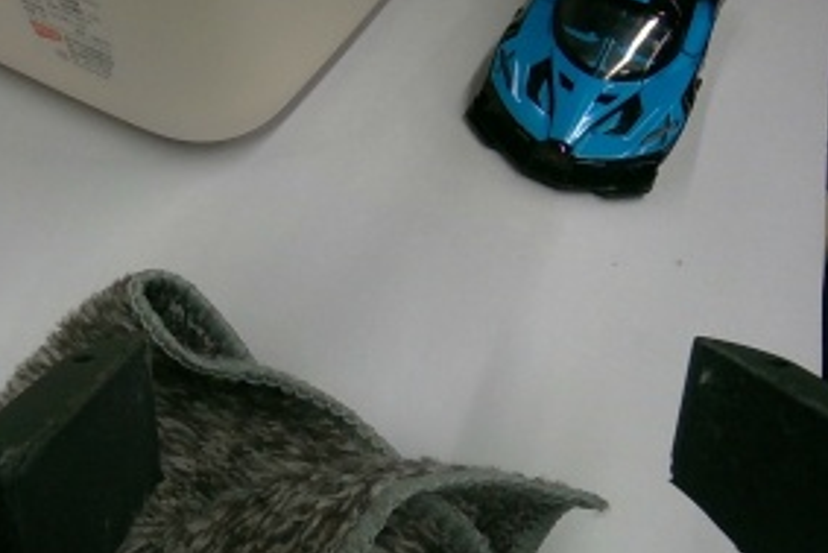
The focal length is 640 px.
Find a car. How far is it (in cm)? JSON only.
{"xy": [589, 83], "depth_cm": 20.6}
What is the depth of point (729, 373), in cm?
8.5
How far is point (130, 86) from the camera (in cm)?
17.7
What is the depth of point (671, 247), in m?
0.205
